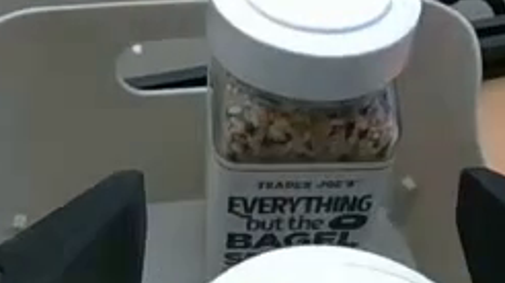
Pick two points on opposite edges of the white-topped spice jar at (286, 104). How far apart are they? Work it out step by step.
Actual size ≈ 4.1 cm
Edges: (210, 104), (397, 104)
Size in pixels = 397 − 210 = 187 px
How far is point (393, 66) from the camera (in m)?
0.133
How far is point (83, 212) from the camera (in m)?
0.088
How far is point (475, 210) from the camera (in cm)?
9.8
